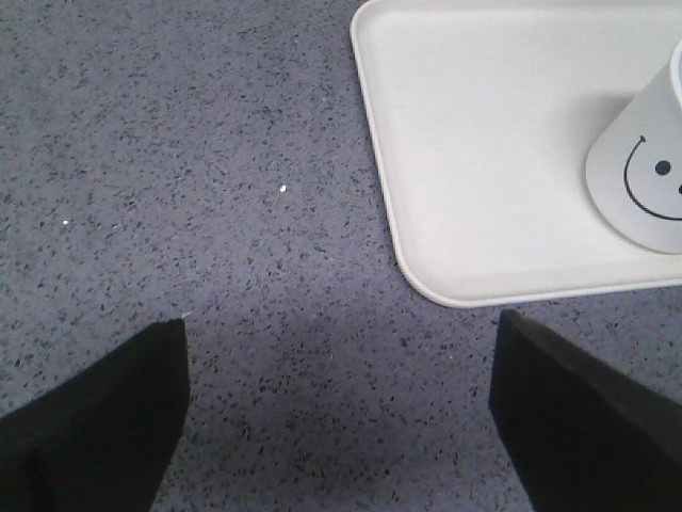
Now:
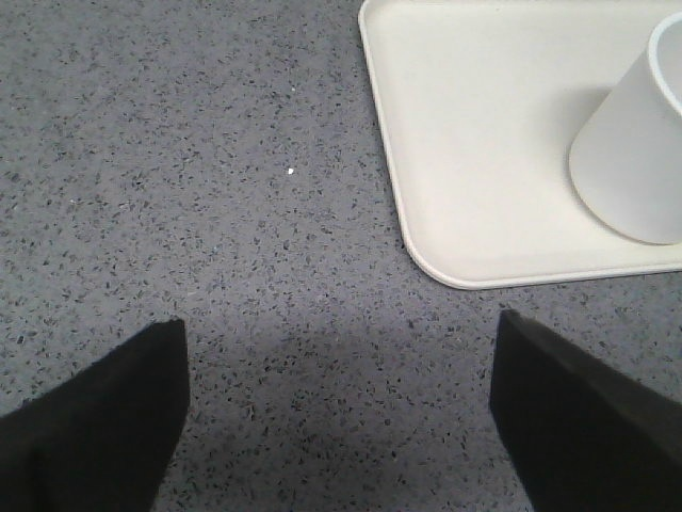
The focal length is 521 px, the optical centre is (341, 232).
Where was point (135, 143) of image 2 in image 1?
[127, 162]
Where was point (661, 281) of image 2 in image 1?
[651, 296]
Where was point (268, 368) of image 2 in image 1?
[262, 388]
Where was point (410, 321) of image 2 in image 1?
[403, 340]
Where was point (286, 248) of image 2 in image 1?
[279, 267]
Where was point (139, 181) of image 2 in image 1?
[131, 201]
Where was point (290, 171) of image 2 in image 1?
[283, 188]
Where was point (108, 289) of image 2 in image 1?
[103, 311]
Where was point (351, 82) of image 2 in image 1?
[343, 96]
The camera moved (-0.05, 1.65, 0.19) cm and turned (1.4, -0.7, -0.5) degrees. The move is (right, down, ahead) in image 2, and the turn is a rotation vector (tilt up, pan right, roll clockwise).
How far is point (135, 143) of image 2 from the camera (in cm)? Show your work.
Match in image 1: (127, 162)
Lens distortion: small
Corrected for the turn = (127, 162) rotated by (-1.4, 0.7, 0.5) degrees = (136, 173)
Parallax in y = 173 − 143 = 30 px
Pixels from centre = 173 − 232 = -59 px
Depth = (focal length × move down − pixels from centre × move ahead) ÷ parallax = (521 × 1.65 − (-59) × 0.19) ÷ 30 = (859.65 − (-11.21)) ÷ 30 = 870.86 ÷ 30 = 29.0 cm
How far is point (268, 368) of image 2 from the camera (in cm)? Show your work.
Match in image 1: (262, 388)
Lens distortion: small
Corrected for the turn = (262, 388) rotated by (-1.4, 0.7, 0.5) degrees = (267, 401)
Parallax in y = 401 − 368 = 33 px
Pixels from centre = 401 − 232 = 169 px
Depth = (focal length × move down − pixels from centre × move ahead) ÷ parallax = (521 × 1.65 − 169 × 0.19) ÷ 33 = (859.65 − 32.11) ÷ 33 = 827.54 ÷ 33 = 25.1 cm
